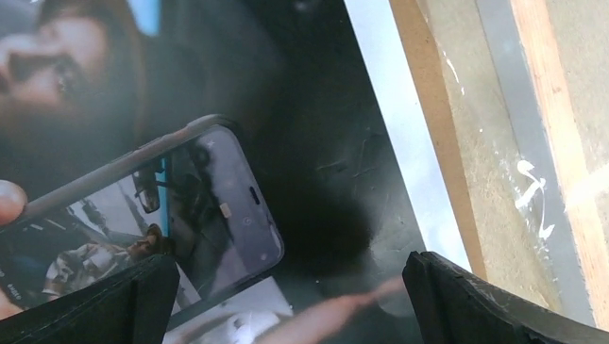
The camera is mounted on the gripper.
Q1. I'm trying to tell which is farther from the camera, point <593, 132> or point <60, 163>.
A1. point <593, 132>

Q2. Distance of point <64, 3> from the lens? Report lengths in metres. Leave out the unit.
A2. 0.15

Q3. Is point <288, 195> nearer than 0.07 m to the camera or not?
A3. No

